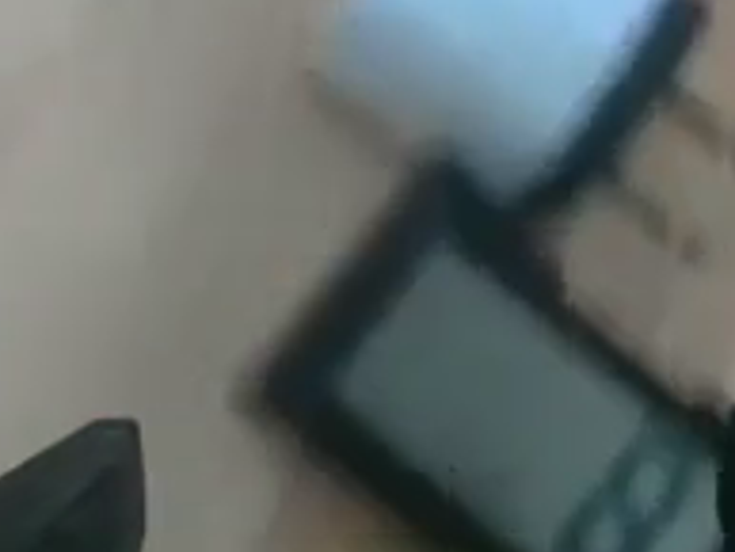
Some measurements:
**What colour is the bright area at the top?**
Pale blue

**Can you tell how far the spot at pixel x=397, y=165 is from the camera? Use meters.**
Around 0.155 m

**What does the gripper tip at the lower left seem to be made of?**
It seems to be made of dark plastic or rubber.

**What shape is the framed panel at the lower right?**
Rectangular

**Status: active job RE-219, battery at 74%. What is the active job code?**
The active job code is RE-219.

